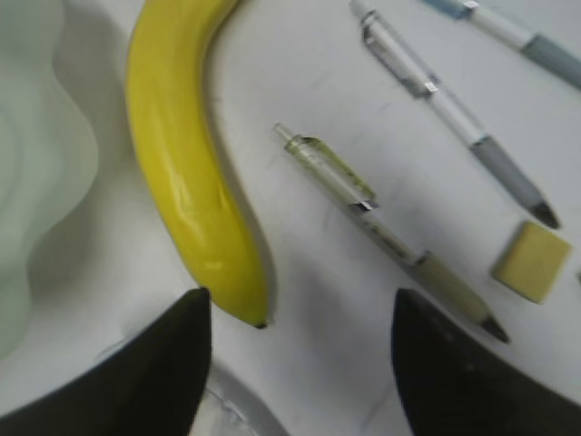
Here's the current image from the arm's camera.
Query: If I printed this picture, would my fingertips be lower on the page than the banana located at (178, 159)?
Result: Yes.
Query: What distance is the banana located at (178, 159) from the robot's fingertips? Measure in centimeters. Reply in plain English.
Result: Measured at the fingertips, my distance to the banana located at (178, 159) is 10.1 centimetres.
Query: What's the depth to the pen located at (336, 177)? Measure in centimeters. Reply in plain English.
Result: The distance from the camera to the pen located at (336, 177) comes out to 21.6 centimetres.
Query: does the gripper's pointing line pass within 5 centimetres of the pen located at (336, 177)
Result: yes
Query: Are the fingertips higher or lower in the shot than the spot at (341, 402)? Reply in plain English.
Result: The fingertips are higher in the shot.
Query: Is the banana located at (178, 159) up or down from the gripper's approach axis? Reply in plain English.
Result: In the end effector's frame, pointing straight at the banana located at (178, 159) requires the gripper to move up.
